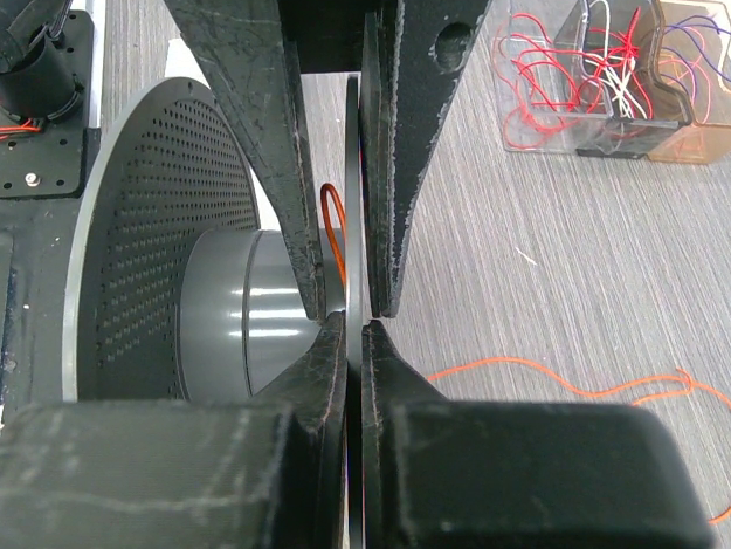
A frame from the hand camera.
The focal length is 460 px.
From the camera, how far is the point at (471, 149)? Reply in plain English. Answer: That's 45.5 centimeters.
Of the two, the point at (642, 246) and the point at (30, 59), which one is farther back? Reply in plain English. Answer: Looks like the point at (642, 246).
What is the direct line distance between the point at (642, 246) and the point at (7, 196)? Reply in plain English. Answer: Roughly 57.2 centimeters.
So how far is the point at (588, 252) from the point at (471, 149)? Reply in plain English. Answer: ~15.0 centimeters
